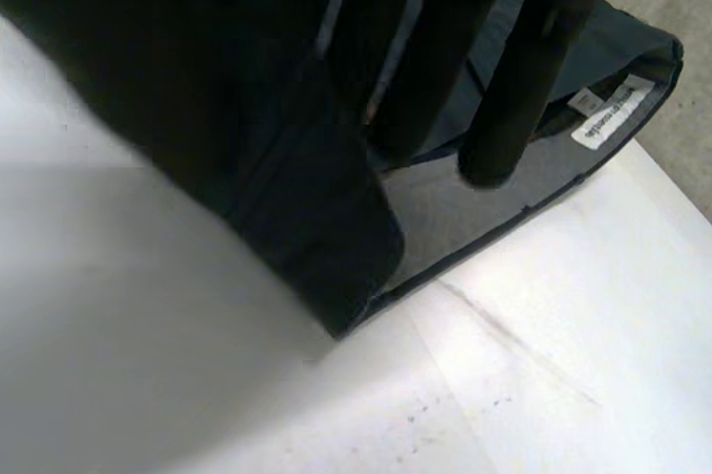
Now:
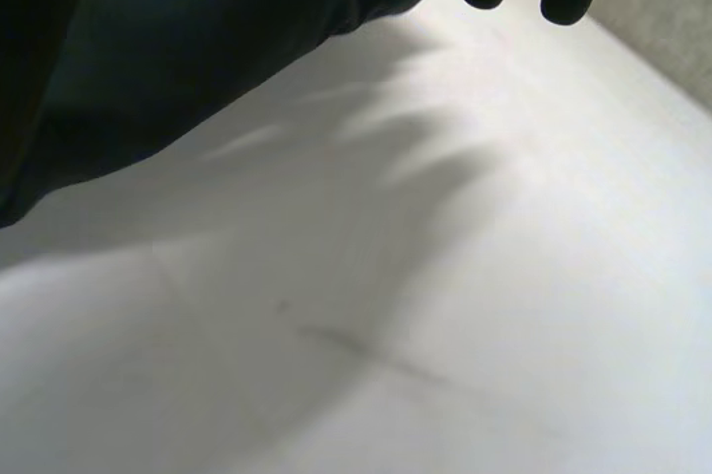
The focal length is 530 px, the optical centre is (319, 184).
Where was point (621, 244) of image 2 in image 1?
[641, 300]
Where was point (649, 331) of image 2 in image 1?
[659, 365]
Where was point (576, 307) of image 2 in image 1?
[607, 329]
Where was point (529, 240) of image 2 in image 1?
[575, 274]
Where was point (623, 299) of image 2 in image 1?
[640, 337]
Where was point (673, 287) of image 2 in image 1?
[679, 343]
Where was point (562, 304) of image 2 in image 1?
[598, 324]
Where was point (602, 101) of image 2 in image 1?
[632, 194]
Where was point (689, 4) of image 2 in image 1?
out of view
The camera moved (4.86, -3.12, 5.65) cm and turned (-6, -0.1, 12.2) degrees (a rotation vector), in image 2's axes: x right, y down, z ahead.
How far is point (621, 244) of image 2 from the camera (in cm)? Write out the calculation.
Same point in image 1: (641, 300)
Lens distortion: small
Corrected for the turn = (641, 300) rotated by (6, 0.1, -12.2) degrees = (650, 174)
Shift in y = 174 - 244 = -70 px
Pixels from centre = 174 - 184 = -10 px
Depth = (focal length × move down - pixels from centre × move ahead) / shift = (530 × (-3.12) - (-10) × 5.65) / (-70) = (-1653.6 - (-56.5)) / (-70) = -1597.1 / (-70) = 22.8 cm
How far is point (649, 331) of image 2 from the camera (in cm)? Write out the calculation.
Same point in image 1: (659, 365)
Lens distortion: small
Corrected for the turn = (659, 365) rotated by (6, 0.1, -12.2) degrees = (677, 232)
Shift in y = 232 - 331 = -99 px
Pixels from centre = 232 - 184 = 48 px
Depth = (focal length × move down - pixels from centre × move ahead) / shift = (530 × (-3.12) - 48 × 5.65) / (-99) = (-1653.6 - 271.2) / (-99) = -1924.8 / (-99) = 19.4 cm
